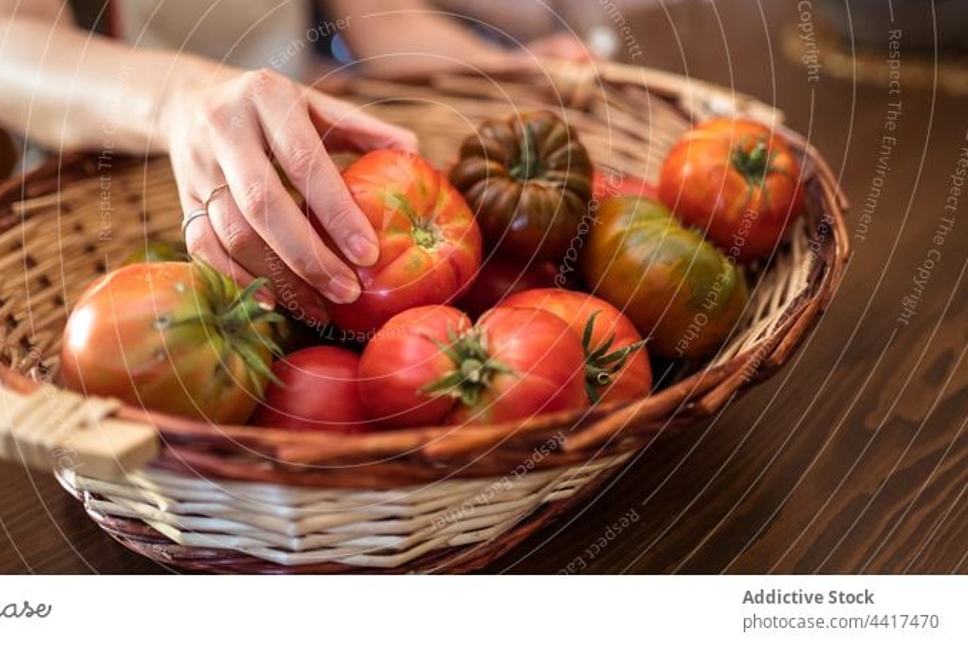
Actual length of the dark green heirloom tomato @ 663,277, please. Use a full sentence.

The estimate for the length of the dark green heirloom tomato @ 663,277 is 8.5 centimeters.

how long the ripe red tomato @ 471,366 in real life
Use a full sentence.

Lengthwise, the ripe red tomato @ 471,366 comes in at around 9.3 centimeters.

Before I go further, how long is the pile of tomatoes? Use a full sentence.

Taking its longest dimension, the pile of tomatoes measures about 34.7 centimeters.

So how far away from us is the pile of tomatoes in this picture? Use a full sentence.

The z-distance from the camera to the pile of tomatoes is 72.3 centimeters.

